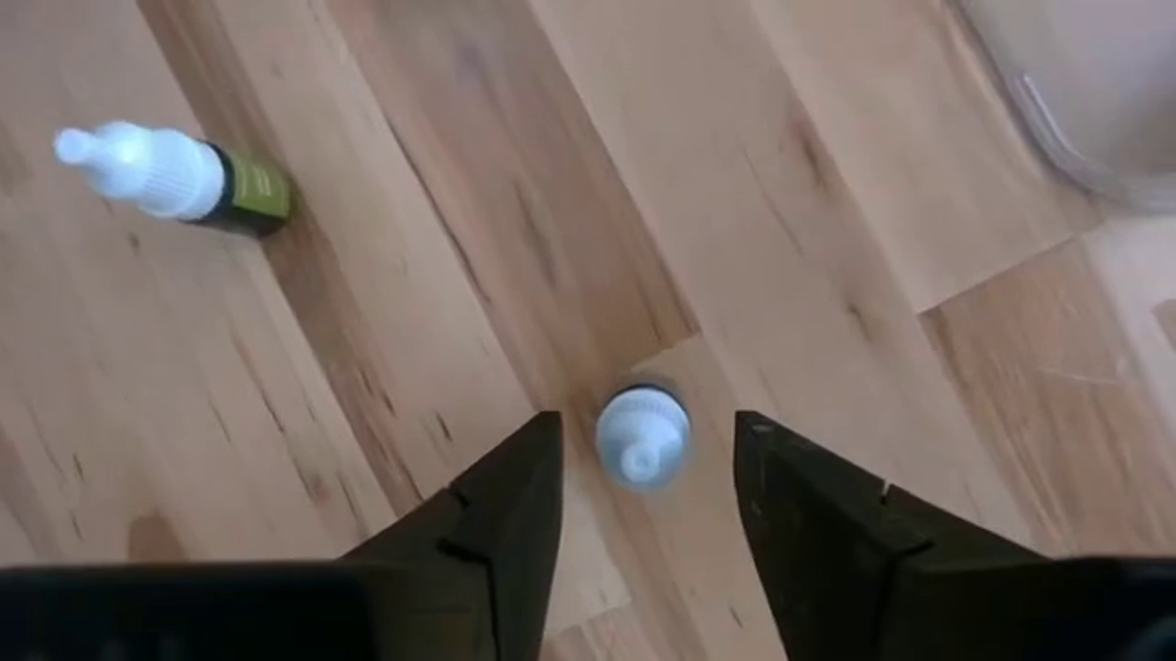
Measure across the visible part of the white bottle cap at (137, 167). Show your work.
Physical size: about 1.4 cm
Edge pixels: (126, 198), (153, 128)
Apparent size = sqrt((153 - 126)^2 + (198 - 128)^2) = 75 px
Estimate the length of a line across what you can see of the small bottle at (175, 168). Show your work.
Physical size: about 1.7 cm
Edge pixels: (158, 215), (187, 136)
Apparent size = sqrt((187 - 158)^2 + (215 - 136)^2) = 84 px
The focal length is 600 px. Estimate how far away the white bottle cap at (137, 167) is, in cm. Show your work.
Distance from the camera = focal length * physical size / apparent size = 600 * 1.4 / 75 = 11.2 cm
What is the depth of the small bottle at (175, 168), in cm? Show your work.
Distance from the camera = focal length * physical size / apparent size = 600 * 1.7 / 84 = 12.1 cm
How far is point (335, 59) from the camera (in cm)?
14.6
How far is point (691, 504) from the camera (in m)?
0.139
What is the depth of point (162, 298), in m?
0.152
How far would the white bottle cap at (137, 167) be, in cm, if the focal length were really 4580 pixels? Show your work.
Distance from the camera = focal length * physical size / apparent size = 4580 * 1.4 / 75 = 85.5 cm
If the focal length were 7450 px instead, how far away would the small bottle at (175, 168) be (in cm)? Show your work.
Distance from the camera = focal length * physical size / apparent size = 7450 * 1.7 / 84 = 150.8 cm
